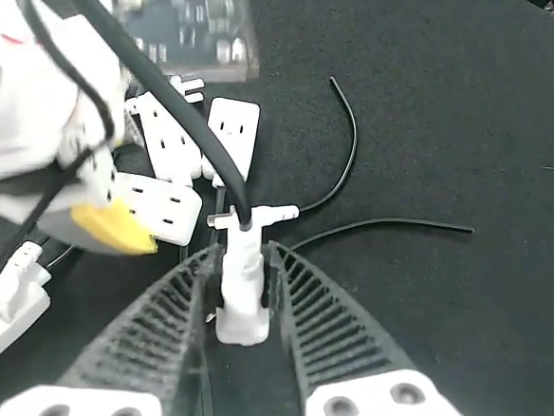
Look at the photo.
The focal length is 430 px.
How far from the camera would you say the spot at pixel (30, 314) is?
=> ~20.4 centimetres
How far from the camera would you say the white two-prong plug located at (242, 309) is?
=> ~12.6 centimetres
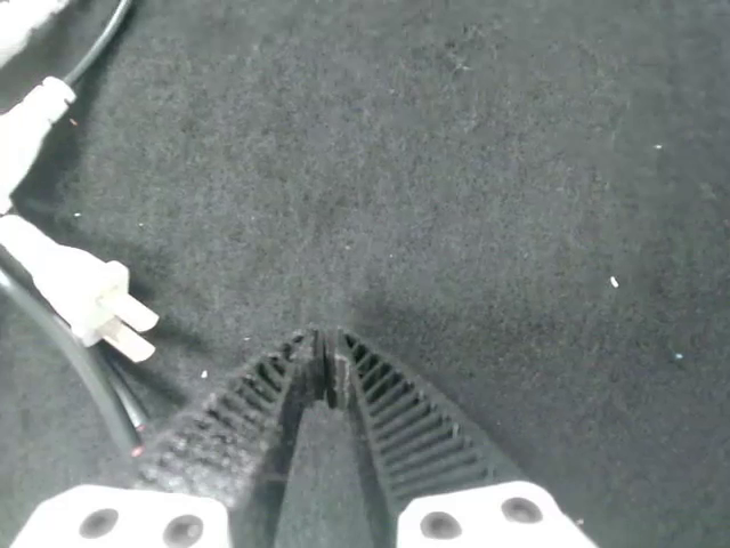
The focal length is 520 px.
How far from the camera would you say the spot at pixel (203, 67) is?
=> ~13.9 centimetres
How far from the camera would you say the plug located at (86, 299) is?
=> ~13.1 centimetres
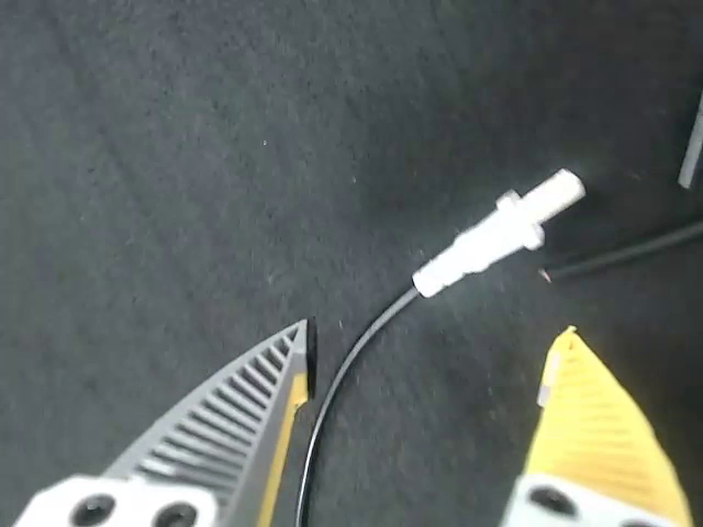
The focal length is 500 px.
How far from the camera would you say the loose white plug located at (500, 233) is?
=> ~12.9 centimetres
How far from the camera would you say the spot at pixel (513, 350) is?
=> ~14.9 centimetres
